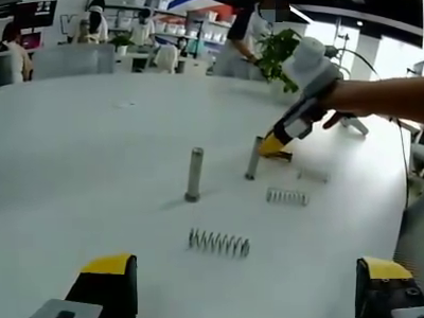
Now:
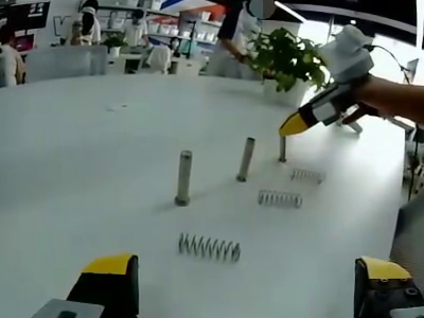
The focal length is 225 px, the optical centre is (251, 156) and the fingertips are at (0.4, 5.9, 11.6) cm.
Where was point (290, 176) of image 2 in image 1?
[297, 175]
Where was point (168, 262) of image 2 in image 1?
[175, 258]
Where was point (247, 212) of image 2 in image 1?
[255, 209]
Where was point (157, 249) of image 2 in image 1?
[164, 246]
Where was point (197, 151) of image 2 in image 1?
[208, 148]
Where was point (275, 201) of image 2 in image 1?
[282, 199]
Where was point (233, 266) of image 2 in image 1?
[241, 263]
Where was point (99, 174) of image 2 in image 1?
[107, 171]
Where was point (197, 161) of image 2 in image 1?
[208, 158]
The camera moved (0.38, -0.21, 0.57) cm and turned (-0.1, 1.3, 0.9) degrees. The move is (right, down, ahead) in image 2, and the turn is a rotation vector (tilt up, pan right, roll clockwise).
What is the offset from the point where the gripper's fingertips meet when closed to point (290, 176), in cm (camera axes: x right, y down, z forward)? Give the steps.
In image 1: (297, 175)
Lens distortion: small
Without the rotation = (297, 175) rotated by (0.1, -1.3, -0.9) degrees = (292, 174)
Parallax in x = 292 - 290 = 2 px, too small to triangulate
Depth: about 34.3 cm
Right of the camera: about 6.1 cm
Down from the camera: about 3.2 cm
From the fingertips = (right, down, depth) - fingertips = (6.1, 3.2, 34.3) - (0.4, 5.9, 11.6) = (5.7, -2.7, 22.7) cm
Between the fingers? no
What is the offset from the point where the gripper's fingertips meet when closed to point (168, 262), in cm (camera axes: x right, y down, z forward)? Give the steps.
In image 1: (175, 258)
Lens distortion: too large to triangulate
Depth: about 15.6 cm
Right of the camera: about -6.7 cm
Down from the camera: about 8.5 cm
From the fingertips = (right, down, depth) - fingertips = (-6.7, 8.5, 15.6) - (0.4, 5.9, 11.6) = (-7.1, 2.6, 4.0) cm
Between the fingers? no
